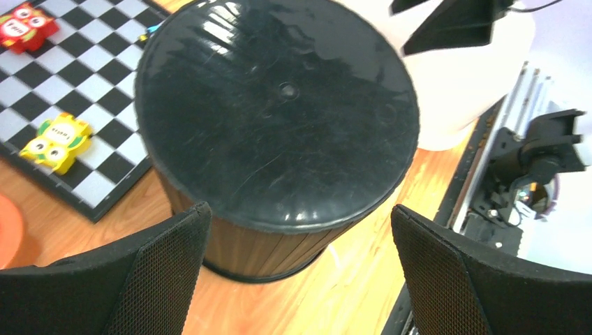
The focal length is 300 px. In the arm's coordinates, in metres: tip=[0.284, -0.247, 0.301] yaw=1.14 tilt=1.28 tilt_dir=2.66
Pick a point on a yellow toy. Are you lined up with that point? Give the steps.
Yellow toy: pixel (60, 142)
Going straight down, the gripper lands at: (294, 217)
Error right in the image ≈ -0.267 m
Error up in the image ≈ 0.130 m
Image right, in the arm's axes = (cos(yaw), sin(yaw)) = (cos(1.14), sin(1.14)) = (0.418, 0.909)
Image up, in the arm's axes = (-sin(yaw), cos(yaw)) = (-0.909, 0.418)
Move = error right · image right + error up · image up = -0.267 · (0.418, 0.909) + 0.130 · (-0.909, 0.418) = (-0.230, -0.188) m
Target = tip + move = (0.284, -0.247) + (-0.230, -0.188) = (0.054, -0.435) m
Length of the move = √((-0.230)² + (-0.188)²) = 0.297 m
Lined up (within 0.02 m)? 0.297 ≥ 0.02, so no
